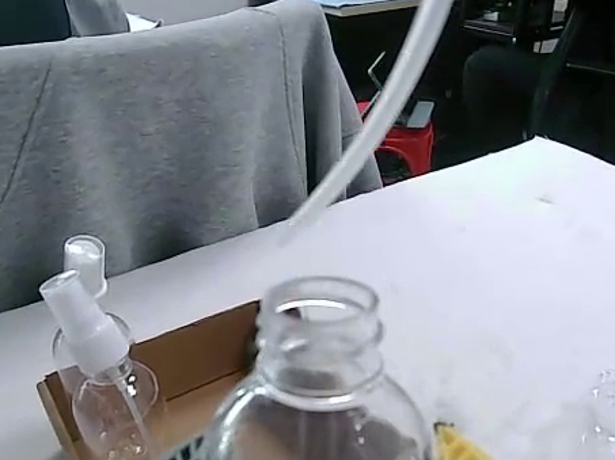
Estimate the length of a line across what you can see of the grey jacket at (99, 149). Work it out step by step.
Actual span ≈ 19.1 cm
Edges: (84, 38), (117, 273)
Span in pixels = sqrt((117 - 84)^2 + (273 - 38)^2) = 237 px
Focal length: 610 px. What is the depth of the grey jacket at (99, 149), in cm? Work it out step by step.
Depth = focal length * actual span / span in pixels = 610 * 19.1 / 237 = 49.2 cm
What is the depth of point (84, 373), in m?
0.275
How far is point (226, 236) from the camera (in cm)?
59.5
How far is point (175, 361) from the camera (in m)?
0.397
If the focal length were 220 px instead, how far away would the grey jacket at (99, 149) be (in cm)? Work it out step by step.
Depth = focal length * actual span / span in pixels = 220 * 19.1 / 237 = 17.7 cm
